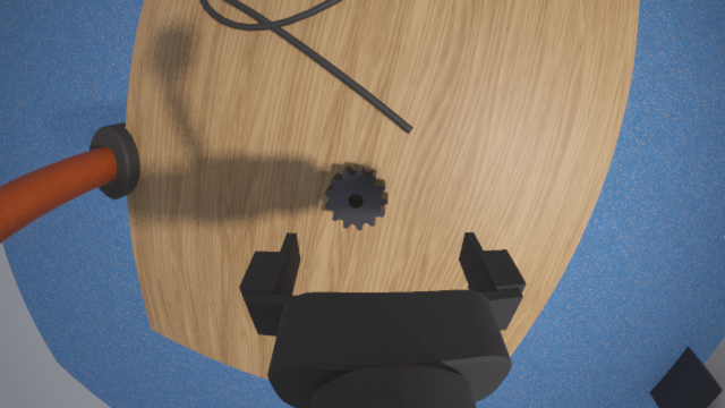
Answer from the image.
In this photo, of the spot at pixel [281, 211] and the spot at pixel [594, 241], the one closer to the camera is the spot at pixel [281, 211].
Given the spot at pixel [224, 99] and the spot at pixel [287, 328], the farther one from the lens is the spot at pixel [224, 99].
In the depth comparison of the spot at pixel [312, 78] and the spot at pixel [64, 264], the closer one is the spot at pixel [312, 78].
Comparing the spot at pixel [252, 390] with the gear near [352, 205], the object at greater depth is the spot at pixel [252, 390].
